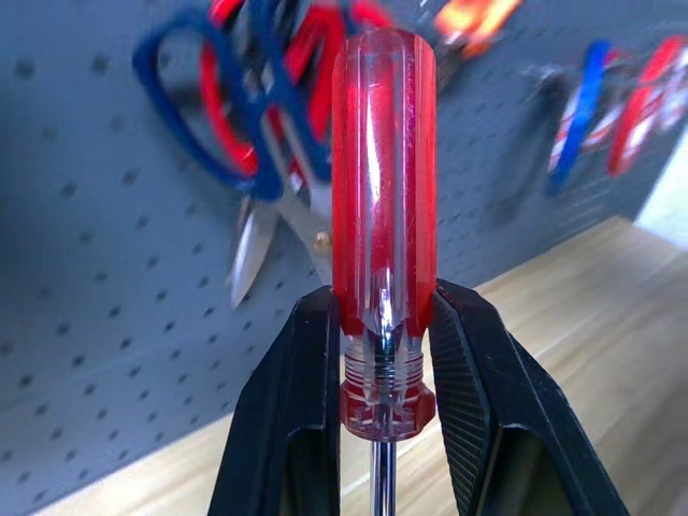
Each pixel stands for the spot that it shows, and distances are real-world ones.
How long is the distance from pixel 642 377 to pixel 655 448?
73 millimetres

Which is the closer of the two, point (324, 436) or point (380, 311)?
point (324, 436)

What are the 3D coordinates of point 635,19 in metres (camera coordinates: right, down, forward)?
(0.260, -0.215, 0.365)

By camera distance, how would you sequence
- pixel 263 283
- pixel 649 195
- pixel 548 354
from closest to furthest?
1. pixel 263 283
2. pixel 548 354
3. pixel 649 195

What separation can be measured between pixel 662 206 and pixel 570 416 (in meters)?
0.778

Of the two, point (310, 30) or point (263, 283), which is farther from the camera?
point (263, 283)

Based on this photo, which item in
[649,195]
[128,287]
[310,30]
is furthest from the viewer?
[649,195]

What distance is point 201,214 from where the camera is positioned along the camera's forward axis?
0.224 meters

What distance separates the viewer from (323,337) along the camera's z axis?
0.080m

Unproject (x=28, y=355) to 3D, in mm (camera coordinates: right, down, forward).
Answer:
(-161, 48, 217)

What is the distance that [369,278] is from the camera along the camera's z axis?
96 millimetres

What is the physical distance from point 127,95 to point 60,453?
0.226 meters

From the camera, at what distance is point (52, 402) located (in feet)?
0.792

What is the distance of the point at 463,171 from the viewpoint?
341 millimetres

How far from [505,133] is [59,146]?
1.008 ft

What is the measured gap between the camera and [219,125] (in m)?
0.180

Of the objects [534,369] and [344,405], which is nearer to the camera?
[534,369]

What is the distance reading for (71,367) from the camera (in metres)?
0.236

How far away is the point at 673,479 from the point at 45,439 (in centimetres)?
42.3

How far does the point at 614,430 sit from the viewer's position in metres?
0.331

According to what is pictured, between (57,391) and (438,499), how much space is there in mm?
246

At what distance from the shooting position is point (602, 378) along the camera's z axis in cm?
37.1

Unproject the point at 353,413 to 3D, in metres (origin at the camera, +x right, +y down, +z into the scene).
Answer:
(0.003, 0.036, 0.101)
